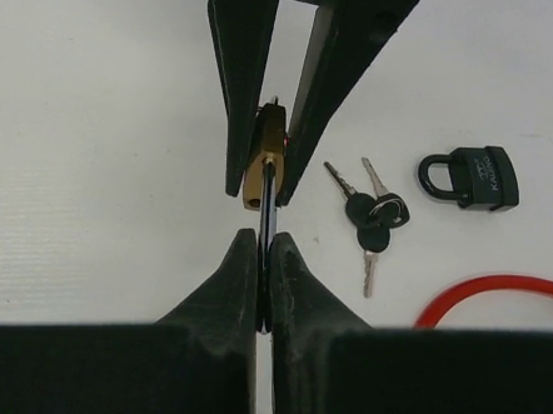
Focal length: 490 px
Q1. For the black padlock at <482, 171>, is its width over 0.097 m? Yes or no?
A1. No

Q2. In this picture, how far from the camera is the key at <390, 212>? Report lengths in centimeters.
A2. 38.0

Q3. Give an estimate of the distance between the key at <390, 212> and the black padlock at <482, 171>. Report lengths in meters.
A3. 0.097

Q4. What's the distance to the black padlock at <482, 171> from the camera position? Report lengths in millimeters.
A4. 413

